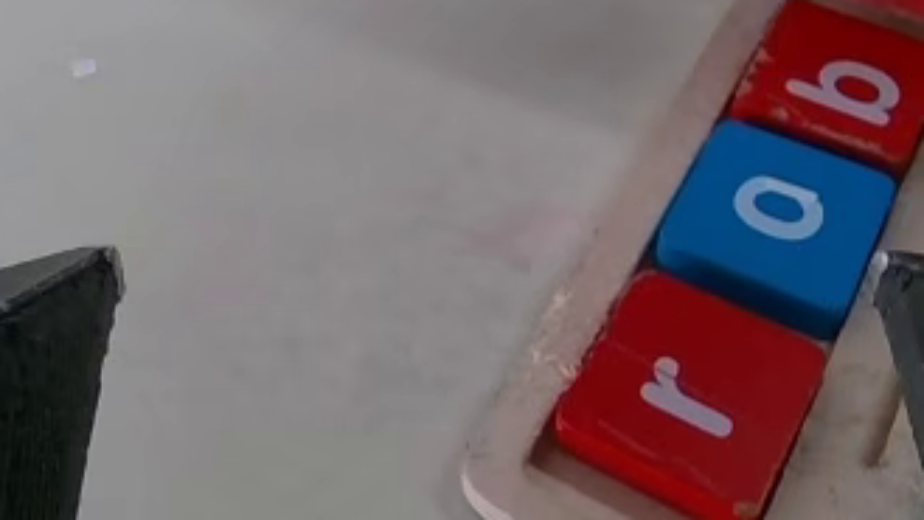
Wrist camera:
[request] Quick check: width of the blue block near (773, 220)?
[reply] About 3 cm.
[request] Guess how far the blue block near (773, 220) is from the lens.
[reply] It's roughly 18 cm from the lens.
